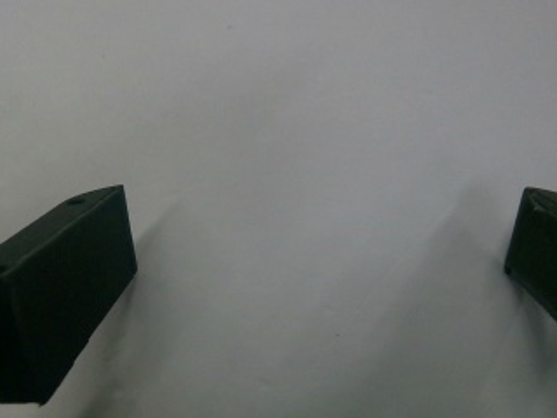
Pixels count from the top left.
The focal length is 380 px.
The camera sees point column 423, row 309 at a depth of 9 cm.
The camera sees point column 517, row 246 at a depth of 8 cm.
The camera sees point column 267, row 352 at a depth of 9 cm.
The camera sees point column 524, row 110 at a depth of 12 cm.
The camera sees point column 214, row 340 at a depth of 9 cm.
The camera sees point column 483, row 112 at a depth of 12 cm.
